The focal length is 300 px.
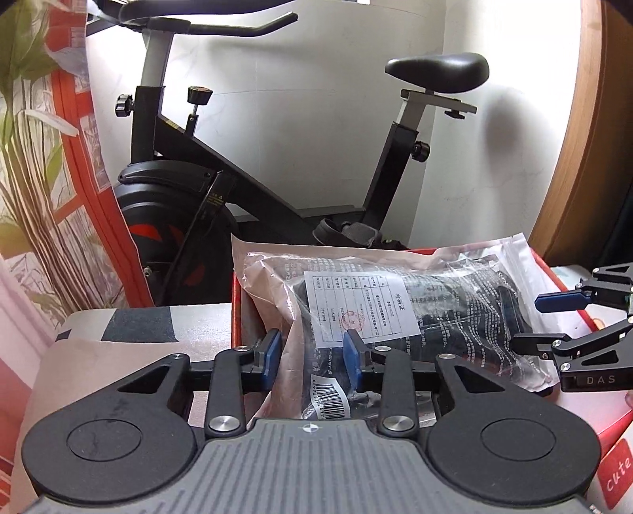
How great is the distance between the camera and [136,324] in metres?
0.329

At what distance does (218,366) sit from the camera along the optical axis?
89 millimetres

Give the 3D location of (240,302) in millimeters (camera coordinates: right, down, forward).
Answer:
(-47, 23, 189)

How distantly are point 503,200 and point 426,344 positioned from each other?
2.102 ft

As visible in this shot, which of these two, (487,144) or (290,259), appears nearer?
(290,259)

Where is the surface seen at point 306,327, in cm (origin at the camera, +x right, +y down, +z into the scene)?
(-0.3, 3.3, 16.1)

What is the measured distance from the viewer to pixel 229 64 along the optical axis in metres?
0.690

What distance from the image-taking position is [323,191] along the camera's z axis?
993 mm

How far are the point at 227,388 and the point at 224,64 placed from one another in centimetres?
90.2

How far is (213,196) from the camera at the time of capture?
2.040ft

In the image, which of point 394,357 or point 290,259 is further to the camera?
point 290,259

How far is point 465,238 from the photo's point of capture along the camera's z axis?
0.811 metres

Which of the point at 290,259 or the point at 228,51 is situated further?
the point at 228,51

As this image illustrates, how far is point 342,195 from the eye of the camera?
1010 mm

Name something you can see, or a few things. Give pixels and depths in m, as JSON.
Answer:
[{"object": "patterned cloth", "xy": [130, 328], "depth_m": 0.322}, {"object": "open red box", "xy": [237, 312], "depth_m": 0.183}, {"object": "white label", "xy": [396, 312], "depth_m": 0.185}, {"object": "black exercise bike", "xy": [245, 189], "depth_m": 0.661}]

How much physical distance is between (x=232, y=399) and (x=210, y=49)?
91.9 centimetres

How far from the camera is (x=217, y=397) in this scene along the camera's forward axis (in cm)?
7.1

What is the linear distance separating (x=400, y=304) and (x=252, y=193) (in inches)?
21.85
